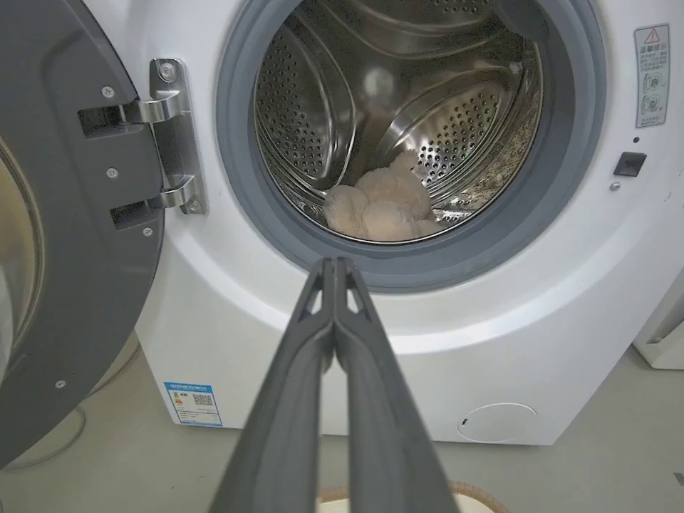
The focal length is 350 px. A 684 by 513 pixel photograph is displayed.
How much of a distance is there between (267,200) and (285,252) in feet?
0.205

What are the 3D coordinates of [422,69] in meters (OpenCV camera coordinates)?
(0.145, -0.340, 0.622)

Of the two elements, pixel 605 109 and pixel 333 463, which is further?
pixel 333 463

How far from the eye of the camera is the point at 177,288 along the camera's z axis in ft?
1.294

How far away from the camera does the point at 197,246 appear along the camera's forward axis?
0.380 meters

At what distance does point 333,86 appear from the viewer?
2.124ft

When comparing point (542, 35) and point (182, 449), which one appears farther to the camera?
point (182, 449)

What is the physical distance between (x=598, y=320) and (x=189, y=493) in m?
0.595

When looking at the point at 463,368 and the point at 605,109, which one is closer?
the point at 605,109

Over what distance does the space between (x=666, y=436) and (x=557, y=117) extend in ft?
2.153

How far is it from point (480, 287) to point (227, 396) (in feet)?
1.250

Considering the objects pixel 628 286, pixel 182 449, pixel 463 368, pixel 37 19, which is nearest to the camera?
pixel 37 19

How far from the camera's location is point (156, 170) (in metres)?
0.288

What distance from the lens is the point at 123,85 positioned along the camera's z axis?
0.793 feet

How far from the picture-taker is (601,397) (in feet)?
2.199

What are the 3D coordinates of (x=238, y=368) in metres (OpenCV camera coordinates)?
(-0.139, 0.150, 0.470)

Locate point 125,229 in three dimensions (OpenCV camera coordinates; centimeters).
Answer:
(-17.8, -2.2, 28.4)

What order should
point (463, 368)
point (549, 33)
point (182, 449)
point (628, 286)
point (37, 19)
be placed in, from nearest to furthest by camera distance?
1. point (37, 19)
2. point (549, 33)
3. point (628, 286)
4. point (463, 368)
5. point (182, 449)

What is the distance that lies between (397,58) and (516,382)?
1.840ft

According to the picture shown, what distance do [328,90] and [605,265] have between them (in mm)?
531

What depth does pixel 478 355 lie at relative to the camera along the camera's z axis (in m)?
0.434

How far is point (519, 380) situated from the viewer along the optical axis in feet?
1.518

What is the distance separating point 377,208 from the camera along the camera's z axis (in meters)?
0.553
